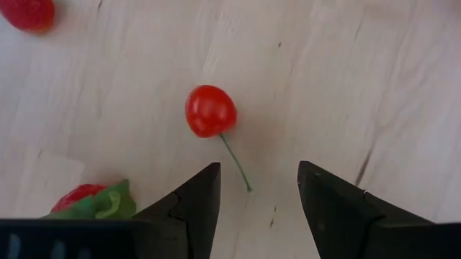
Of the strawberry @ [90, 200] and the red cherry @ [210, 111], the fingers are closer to the red cherry.
